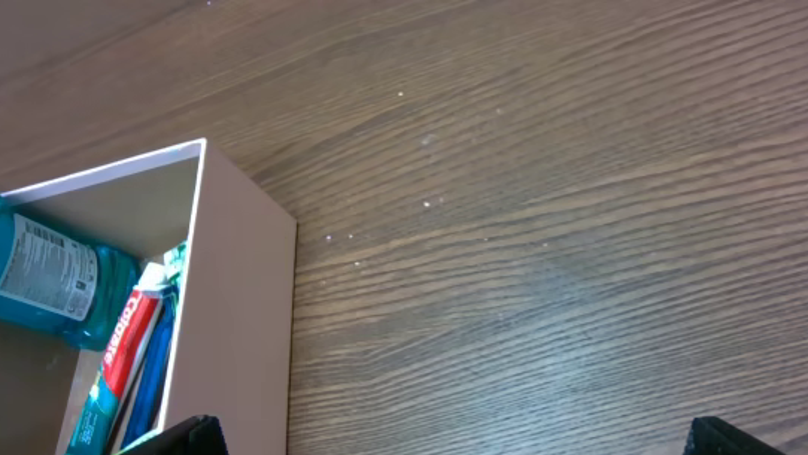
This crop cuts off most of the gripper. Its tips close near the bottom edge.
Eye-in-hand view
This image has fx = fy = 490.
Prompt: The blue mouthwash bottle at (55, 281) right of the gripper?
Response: no

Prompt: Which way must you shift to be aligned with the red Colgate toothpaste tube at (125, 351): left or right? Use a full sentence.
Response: For alignment with the red Colgate toothpaste tube at (125, 351), the direction of travel is left.

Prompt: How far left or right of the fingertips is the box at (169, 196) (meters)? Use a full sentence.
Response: The sideways correction needed to align the end effector with the box at (169, 196) is 0.188 m to the left.

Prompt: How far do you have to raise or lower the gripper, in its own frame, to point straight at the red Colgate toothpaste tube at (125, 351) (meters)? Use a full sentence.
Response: The TCP, moving up or down in the end effector's frame to center on the red Colgate toothpaste tube at (125, 351), needs to go 0.121 m down.

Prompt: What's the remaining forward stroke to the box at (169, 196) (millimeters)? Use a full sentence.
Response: In the gripper's forward direction, the gap from the tips to the box at (169, 196) measures 240 mm.

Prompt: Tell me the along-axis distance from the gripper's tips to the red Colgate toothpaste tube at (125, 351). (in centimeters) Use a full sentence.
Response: In the gripper's forward direction, the gap from the tips to the red Colgate toothpaste tube at (125, 351) measures 20.6 cm.

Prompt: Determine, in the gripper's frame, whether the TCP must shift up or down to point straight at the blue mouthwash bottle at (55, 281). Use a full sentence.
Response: For pointing at the blue mouthwash bottle at (55, 281), the required vertical shift in gripper coordinates is down.

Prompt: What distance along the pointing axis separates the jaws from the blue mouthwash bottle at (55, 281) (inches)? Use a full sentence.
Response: The approach depth from the fingertips to the blue mouthwash bottle at (55, 281) is about 8.0 in.

